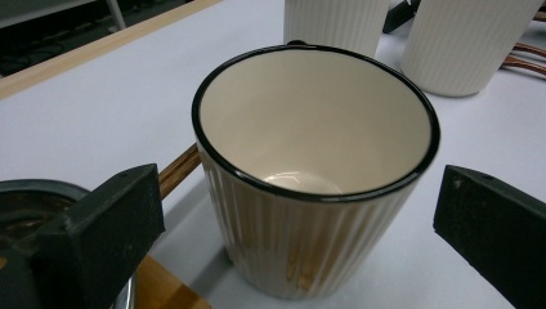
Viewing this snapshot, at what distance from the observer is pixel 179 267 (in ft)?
0.514

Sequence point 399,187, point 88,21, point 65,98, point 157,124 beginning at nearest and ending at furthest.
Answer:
point 399,187 → point 157,124 → point 65,98 → point 88,21

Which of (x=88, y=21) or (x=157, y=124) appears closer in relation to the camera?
(x=157, y=124)

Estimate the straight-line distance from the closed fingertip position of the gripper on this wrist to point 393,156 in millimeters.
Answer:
50

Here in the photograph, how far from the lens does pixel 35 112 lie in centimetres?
24.9

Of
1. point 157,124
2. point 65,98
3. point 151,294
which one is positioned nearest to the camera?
point 151,294

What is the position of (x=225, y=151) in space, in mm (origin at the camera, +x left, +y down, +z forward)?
(24, -2, 145)

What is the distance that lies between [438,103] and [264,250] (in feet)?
0.792

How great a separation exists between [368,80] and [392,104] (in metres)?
0.016

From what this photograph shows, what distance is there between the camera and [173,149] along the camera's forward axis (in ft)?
0.718

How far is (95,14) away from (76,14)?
12.0 centimetres

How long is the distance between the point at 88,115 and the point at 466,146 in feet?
1.064

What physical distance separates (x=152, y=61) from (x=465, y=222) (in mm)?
325

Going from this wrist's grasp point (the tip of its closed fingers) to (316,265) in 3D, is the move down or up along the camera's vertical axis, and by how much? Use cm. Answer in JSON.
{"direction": "down", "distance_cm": 3.6}

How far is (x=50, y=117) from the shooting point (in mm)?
244

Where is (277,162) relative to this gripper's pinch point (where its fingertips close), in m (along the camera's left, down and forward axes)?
(0.007, -0.002, 0.069)

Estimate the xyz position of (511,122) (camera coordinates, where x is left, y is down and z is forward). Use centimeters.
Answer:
(-21.3, -2.8, 24.7)

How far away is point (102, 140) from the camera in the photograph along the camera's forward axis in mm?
226

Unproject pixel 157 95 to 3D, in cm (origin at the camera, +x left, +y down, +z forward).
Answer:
(11.1, -5.6, 26.8)

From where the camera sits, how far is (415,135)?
0.374 feet

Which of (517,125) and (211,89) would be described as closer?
(211,89)

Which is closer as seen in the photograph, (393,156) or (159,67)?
(393,156)

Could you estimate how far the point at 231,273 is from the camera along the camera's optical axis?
0.155 metres

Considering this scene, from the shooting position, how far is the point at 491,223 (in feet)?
0.234

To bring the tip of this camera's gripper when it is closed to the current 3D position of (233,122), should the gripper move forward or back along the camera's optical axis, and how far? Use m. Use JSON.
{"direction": "forward", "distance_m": 0.031}

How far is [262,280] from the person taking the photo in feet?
0.434

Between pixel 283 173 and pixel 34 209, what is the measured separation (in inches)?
5.31
